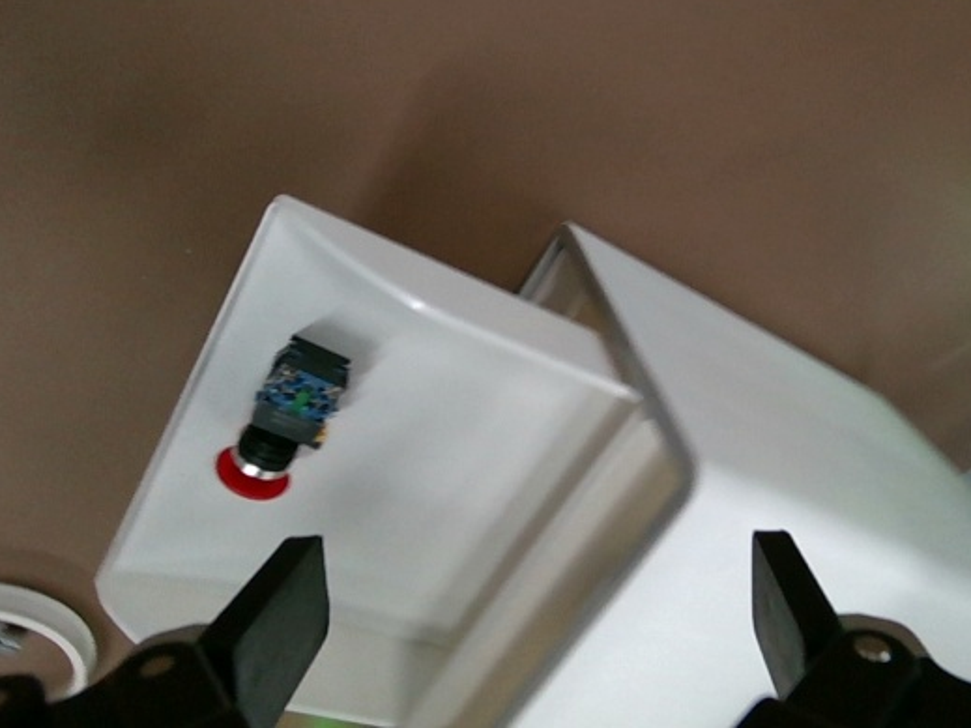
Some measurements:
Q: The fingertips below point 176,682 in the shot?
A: Nope.
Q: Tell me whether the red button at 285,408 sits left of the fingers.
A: yep
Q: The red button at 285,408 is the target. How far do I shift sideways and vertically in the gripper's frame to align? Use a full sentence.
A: In the gripper's frame, pointing the fingers straight at the red button at 285,408 calls for a shift of 5.2in left and 0.9in down.
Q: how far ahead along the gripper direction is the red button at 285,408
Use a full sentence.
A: The fingertips would come level with the red button at 285,408 after a forward move of 7.2in.
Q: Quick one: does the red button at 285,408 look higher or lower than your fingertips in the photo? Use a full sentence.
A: The red button at 285,408 is higher in the photo.
